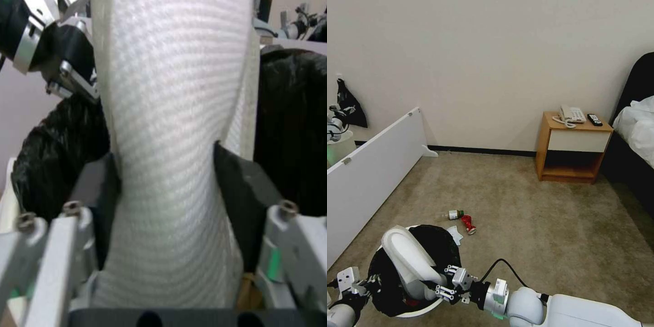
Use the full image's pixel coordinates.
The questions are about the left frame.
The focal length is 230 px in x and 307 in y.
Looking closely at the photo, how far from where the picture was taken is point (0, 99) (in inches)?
23.63

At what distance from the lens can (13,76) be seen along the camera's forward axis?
58.7 centimetres

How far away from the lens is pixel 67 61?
19.7 cm

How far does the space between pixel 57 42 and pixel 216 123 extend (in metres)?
0.162

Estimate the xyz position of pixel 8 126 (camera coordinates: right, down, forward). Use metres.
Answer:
(-0.453, -0.081, 0.627)

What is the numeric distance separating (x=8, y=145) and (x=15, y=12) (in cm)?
57.5

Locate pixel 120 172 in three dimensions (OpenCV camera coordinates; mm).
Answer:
(-22, 3, 115)

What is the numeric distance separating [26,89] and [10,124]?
0.318 ft

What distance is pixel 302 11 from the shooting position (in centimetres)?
107.6

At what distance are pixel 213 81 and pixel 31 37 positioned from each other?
0.538ft

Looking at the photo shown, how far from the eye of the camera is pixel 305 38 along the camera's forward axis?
1.085 meters

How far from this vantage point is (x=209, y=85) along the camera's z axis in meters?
0.122

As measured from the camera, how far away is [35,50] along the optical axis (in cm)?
19.2

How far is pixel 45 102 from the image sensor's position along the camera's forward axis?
62.4 cm
